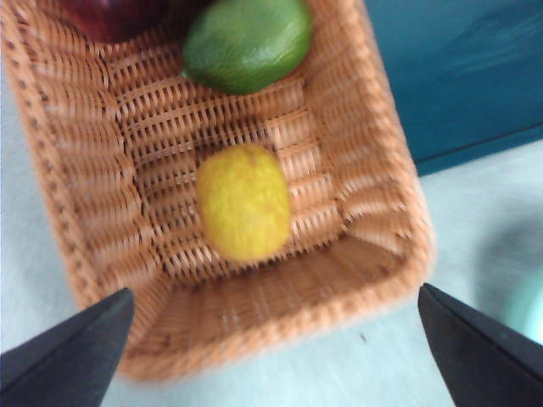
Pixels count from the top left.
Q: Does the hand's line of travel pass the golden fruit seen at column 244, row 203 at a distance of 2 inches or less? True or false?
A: True
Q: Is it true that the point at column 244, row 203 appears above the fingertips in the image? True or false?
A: True
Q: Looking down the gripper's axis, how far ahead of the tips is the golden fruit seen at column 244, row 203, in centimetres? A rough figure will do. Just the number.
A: 10
